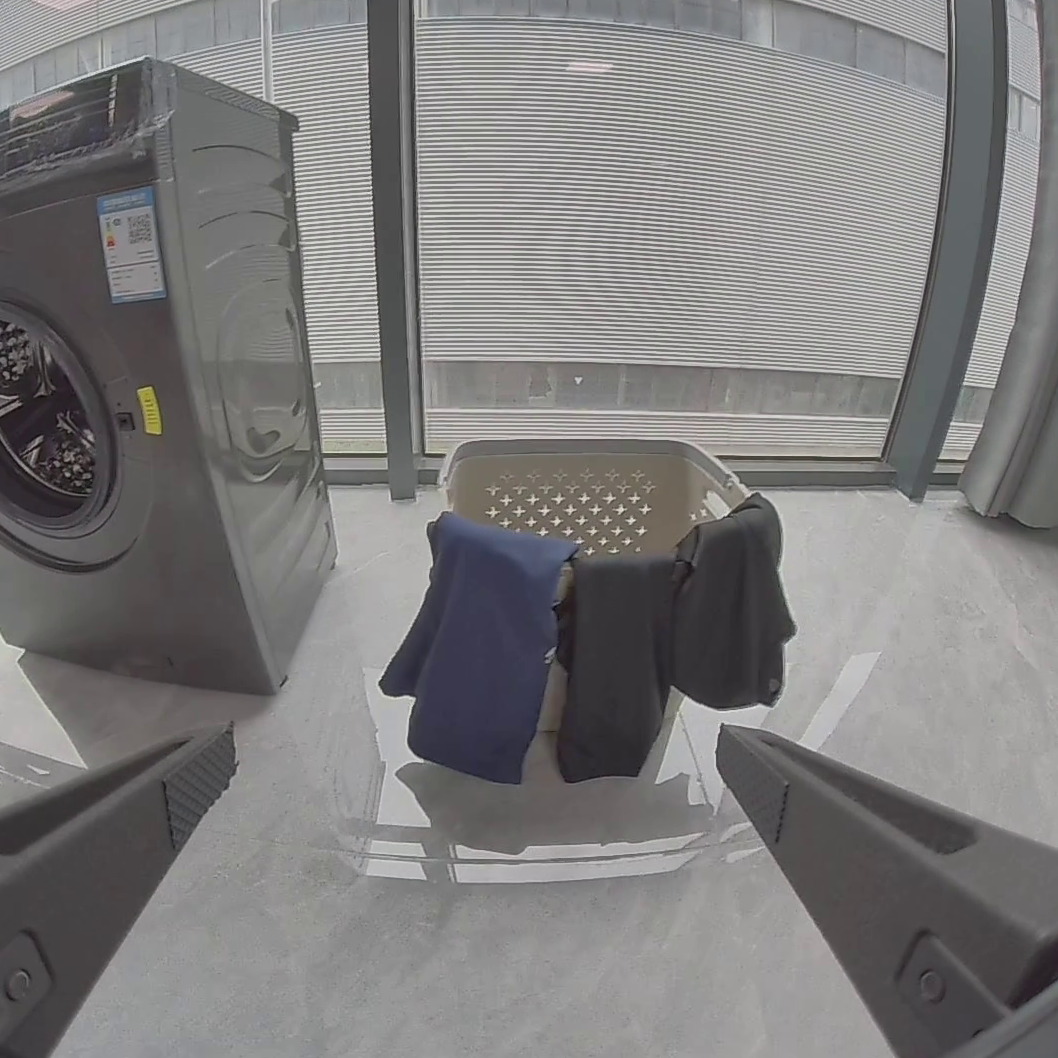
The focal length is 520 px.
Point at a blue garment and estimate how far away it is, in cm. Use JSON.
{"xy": [477, 648], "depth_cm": 53.3}
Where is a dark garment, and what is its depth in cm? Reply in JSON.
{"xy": [617, 627], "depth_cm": 53.4}
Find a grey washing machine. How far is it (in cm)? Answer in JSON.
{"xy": [84, 270], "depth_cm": 44.5}
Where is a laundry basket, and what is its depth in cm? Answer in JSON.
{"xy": [611, 494], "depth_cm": 77.9}
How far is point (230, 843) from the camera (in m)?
0.528
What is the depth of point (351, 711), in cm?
72.7
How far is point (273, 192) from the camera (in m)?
0.666
